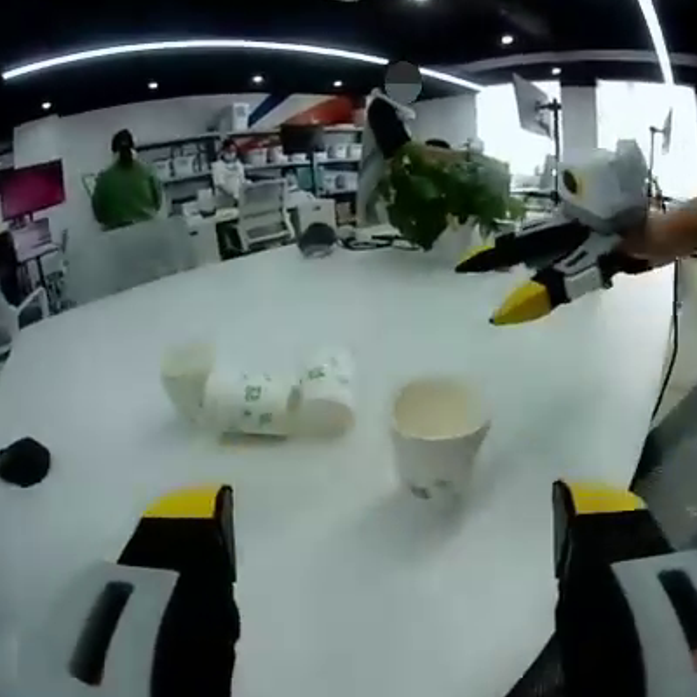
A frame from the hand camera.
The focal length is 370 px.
- What's the leafy potted plant's width? Reply in plain English.
- Just about 296mm.
- What's the white paper cup @ (439, 419)'s width? Reply in plain English.
- Just about 58mm.
- What is the distance between the camera and the leafy potted plant? Reply in plain English.
- Somewhere near 808mm.
- If I drew a straight line from the leafy potted plant @ (443, 194) to the white paper cup @ (439, 419), how long would it be? Reply in plain English.
- Looks like 652mm.
